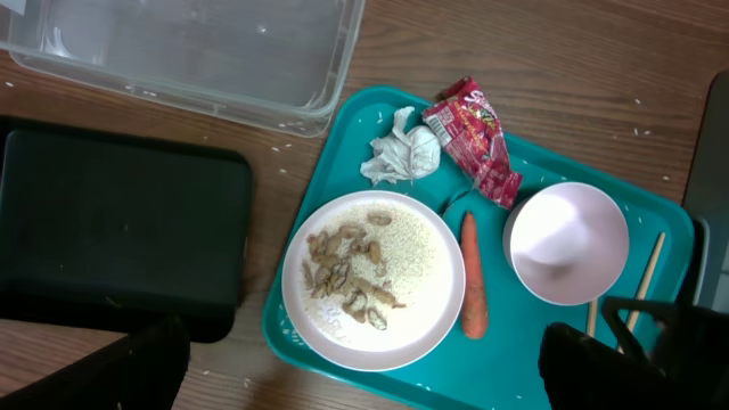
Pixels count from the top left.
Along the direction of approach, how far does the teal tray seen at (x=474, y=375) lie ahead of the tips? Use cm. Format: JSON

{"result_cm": 21.2}

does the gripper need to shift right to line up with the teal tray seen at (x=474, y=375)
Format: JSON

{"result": true}

